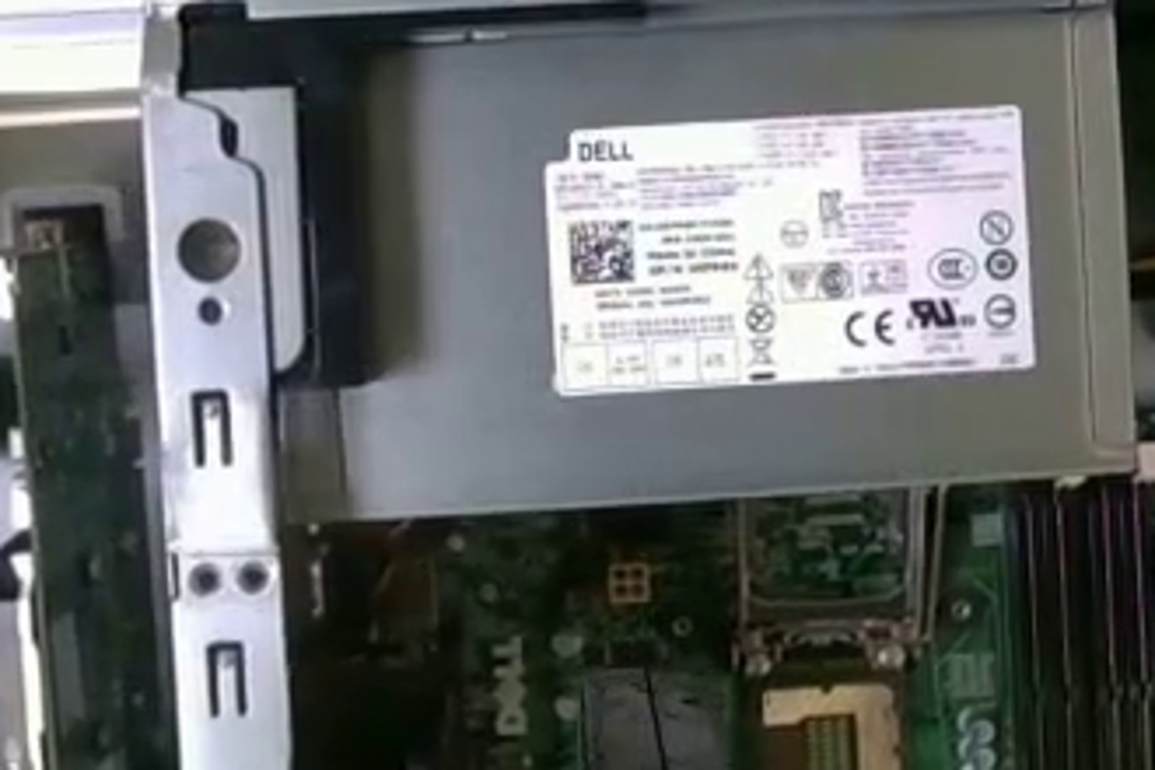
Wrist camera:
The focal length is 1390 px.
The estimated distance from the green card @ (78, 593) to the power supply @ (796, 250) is 19.0 cm.
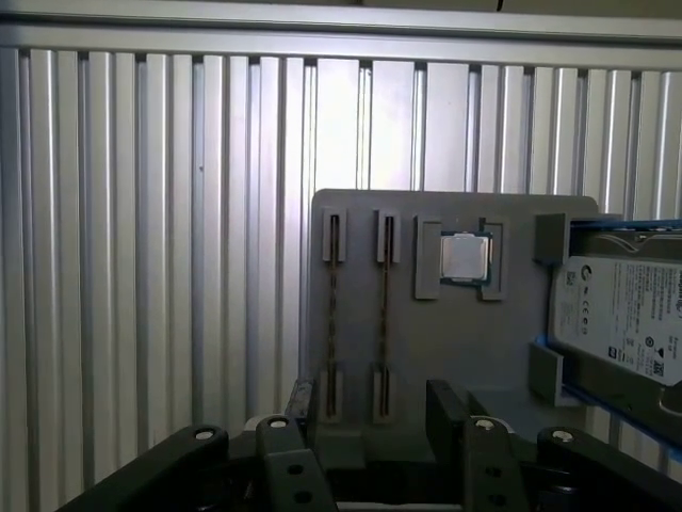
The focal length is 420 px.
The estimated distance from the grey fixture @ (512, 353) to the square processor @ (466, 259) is 7.9 cm.
